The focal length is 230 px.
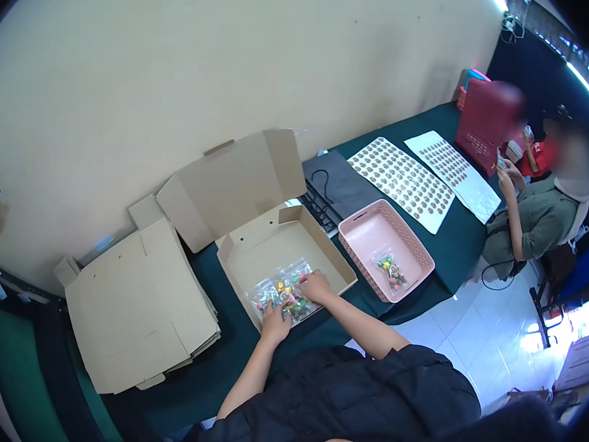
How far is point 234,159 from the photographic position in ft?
2.29

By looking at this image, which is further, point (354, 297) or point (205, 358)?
point (354, 297)

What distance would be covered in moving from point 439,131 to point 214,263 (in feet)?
4.78

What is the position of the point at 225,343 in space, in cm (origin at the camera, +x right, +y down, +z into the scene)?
(-21.0, 37.7, 59.8)

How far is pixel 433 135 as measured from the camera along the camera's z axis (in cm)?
111.9

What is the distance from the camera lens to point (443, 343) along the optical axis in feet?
3.88

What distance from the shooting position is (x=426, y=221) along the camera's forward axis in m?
0.79

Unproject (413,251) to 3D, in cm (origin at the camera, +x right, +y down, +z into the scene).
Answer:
(43.9, 11.0, 74.1)

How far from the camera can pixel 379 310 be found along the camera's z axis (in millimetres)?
670

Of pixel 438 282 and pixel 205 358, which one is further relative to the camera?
pixel 438 282

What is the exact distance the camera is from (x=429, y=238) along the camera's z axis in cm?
74.6

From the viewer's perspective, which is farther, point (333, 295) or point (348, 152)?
point (348, 152)

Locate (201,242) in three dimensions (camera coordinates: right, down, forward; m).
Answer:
(-0.319, 0.072, 0.726)

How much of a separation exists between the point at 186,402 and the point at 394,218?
0.94m

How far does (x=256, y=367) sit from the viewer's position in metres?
0.43

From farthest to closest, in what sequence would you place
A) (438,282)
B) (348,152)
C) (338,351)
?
(348,152) > (438,282) > (338,351)

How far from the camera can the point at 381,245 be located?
76.7 cm

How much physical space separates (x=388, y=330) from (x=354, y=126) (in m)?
0.89

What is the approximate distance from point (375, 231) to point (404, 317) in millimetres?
418

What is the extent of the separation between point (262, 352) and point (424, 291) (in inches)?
24.25

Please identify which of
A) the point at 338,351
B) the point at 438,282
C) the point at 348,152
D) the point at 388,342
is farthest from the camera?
the point at 348,152

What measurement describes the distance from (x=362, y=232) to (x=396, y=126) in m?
0.71

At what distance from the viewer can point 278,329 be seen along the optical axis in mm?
515
